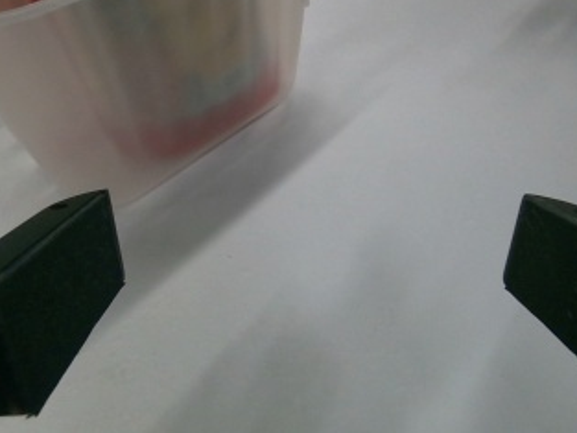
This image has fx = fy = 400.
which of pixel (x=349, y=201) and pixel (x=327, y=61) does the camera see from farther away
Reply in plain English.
Pixel (x=327, y=61) lies farther out.
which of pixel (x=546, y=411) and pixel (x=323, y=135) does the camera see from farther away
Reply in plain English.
Pixel (x=323, y=135) lies farther out.
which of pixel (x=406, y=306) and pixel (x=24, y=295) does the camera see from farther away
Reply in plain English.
Pixel (x=406, y=306) lies farther out.
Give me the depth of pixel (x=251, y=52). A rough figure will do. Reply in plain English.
Its depth is about 0.17 m.
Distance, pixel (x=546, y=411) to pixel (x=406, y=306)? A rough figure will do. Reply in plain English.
About 0.05 m.
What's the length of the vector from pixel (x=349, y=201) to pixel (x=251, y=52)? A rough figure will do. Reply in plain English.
0.08 m
